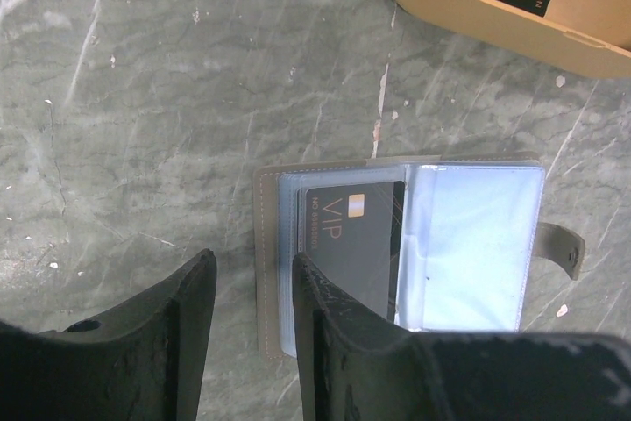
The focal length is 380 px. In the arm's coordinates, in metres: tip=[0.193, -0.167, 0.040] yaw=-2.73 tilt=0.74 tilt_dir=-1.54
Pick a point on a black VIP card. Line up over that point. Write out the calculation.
Black VIP card: pixel (350, 221)
Going straight down, the gripper lands at: (232, 233)
Offset right in the image: about 0.055 m
Offset up in the image: about 0.006 m
Image right, in the arm's axes = (cos(yaw), sin(yaw)) = (cos(-2.73), sin(-2.73)) = (-0.916, -0.400)
Image up, in the arm's axes = (-sin(yaw), cos(yaw)) = (0.400, -0.916)
Move = offset right * image right + offset up * image up = 0.055 * (-0.916, -0.400) + 0.006 * (0.400, -0.916) = (-0.048, -0.027) m
Target = tip + move = (0.193, -0.167) + (-0.048, -0.027) = (0.145, -0.194) m
Length of the move = sqrt((-0.048)^2 + (-0.027)^2) = 0.055 m
Already lined up (within 0.02 m)? 0.055 >= 0.02, so no
